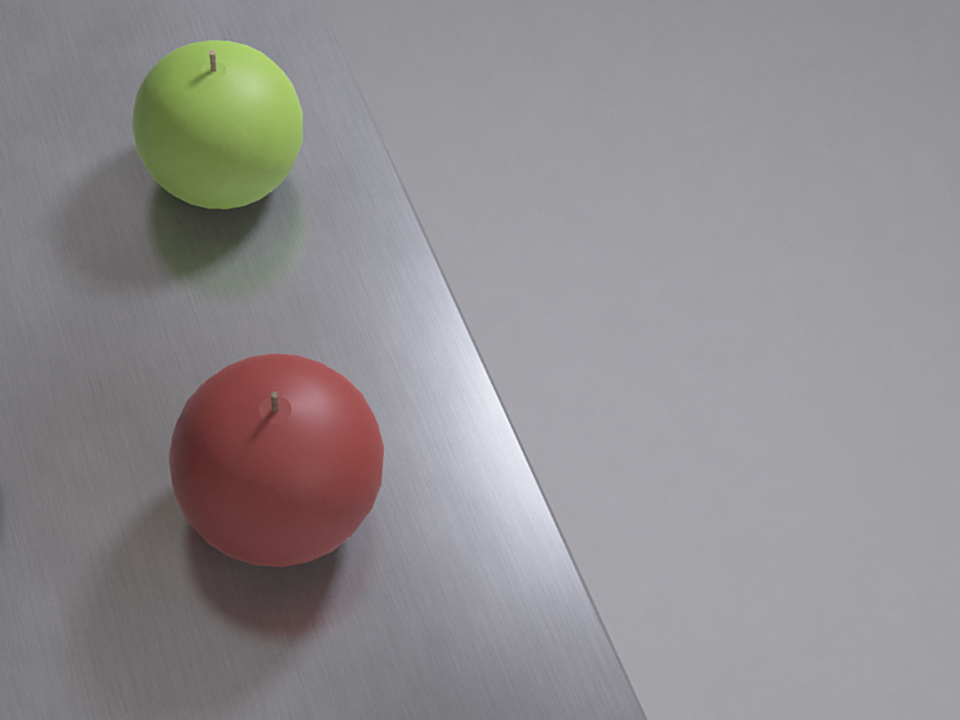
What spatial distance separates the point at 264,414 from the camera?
0.490m

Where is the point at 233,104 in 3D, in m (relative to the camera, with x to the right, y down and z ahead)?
(-0.101, -0.105, 0.578)

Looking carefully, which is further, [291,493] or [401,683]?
[401,683]

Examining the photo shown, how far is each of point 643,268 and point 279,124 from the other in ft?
3.585

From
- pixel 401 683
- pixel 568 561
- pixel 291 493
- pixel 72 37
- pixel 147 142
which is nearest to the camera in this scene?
pixel 291 493

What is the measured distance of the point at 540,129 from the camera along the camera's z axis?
5.738 ft

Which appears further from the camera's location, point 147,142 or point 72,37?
point 72,37

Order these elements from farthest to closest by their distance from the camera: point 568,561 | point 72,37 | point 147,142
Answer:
point 72,37 → point 147,142 → point 568,561

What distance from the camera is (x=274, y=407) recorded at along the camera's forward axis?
1.601 feet

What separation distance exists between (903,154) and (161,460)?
1429 millimetres

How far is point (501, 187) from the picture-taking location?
1.692 m

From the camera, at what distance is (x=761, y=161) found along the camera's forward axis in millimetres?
1756

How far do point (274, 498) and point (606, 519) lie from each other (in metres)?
1.007

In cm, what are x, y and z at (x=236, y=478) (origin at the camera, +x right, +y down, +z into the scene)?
(-8.4, 4.1, 48.5)

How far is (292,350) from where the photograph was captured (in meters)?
0.592

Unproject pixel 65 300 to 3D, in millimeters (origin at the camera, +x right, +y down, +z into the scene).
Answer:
(-176, -25, 594)

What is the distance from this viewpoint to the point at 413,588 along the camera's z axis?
1.769 ft

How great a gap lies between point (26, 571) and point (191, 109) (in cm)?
19.6

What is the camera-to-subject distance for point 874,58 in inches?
73.82

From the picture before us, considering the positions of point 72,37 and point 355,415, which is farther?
point 72,37

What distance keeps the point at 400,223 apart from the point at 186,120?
0.109 meters

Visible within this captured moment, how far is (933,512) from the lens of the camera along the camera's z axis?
1507mm

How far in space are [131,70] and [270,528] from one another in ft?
0.921
